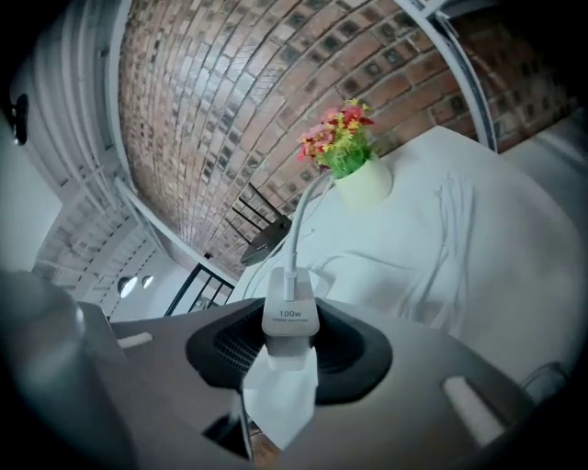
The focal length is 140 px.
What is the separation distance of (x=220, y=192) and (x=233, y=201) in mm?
95

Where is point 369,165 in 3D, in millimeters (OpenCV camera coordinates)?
(133, -116, 208)

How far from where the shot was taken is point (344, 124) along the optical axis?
165 millimetres

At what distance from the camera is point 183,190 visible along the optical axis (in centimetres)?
80.2

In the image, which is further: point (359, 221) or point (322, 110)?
point (322, 110)

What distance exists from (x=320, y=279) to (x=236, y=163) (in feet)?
1.83

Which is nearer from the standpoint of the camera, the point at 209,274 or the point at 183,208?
the point at 183,208

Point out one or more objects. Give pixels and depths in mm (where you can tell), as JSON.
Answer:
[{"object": "potted flowers", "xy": [354, 170], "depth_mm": 220}, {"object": "white charger", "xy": [291, 321], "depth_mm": 75}, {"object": "white cable", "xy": [294, 235]}]

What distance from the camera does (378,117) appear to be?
25.9 centimetres

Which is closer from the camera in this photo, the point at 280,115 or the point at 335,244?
the point at 335,244

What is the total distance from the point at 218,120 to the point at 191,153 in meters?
0.27

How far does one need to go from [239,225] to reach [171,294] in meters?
4.75

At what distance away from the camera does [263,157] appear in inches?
18.36

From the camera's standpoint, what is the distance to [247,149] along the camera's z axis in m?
0.46

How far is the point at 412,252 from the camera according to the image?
13.5 centimetres

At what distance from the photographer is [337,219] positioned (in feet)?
1.01

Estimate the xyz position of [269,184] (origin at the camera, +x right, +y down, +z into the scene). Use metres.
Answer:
(-0.096, -0.200, 0.546)

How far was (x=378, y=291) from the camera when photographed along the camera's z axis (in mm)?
140
